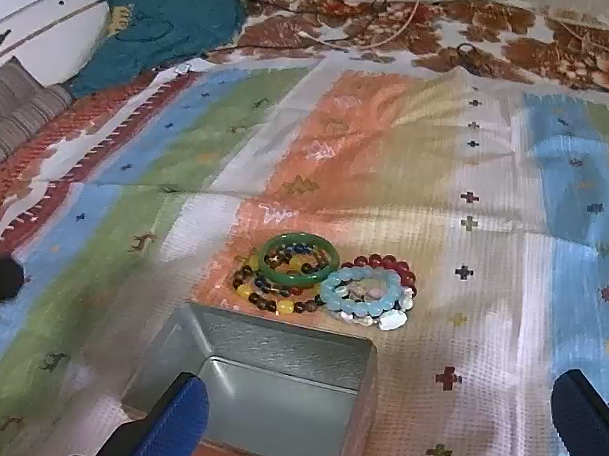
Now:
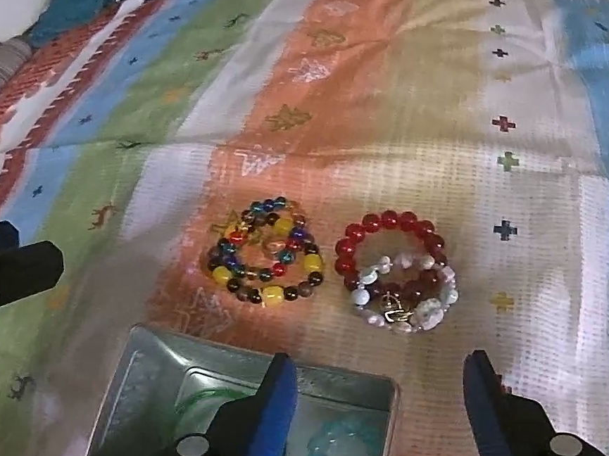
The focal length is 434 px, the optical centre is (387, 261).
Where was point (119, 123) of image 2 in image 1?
[158, 173]
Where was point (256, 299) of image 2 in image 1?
[272, 308]
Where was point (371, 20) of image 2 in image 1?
[371, 114]
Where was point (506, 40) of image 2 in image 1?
[479, 133]
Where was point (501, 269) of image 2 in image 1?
[459, 299]
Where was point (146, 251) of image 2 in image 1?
[181, 270]
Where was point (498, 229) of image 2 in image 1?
[458, 271]
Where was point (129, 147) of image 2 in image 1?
[169, 192]
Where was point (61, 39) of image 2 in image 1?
[100, 95]
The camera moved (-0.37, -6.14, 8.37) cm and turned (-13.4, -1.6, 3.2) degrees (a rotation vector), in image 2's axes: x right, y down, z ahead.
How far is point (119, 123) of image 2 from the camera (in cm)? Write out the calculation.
Same point in image 1: (158, 173)
Lens distortion: too large to triangulate
Depth ≈ 38.2 cm
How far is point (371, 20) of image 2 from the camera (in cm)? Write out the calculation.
Same point in image 1: (371, 114)
Lens distortion: too large to triangulate
Depth ≈ 44.5 cm
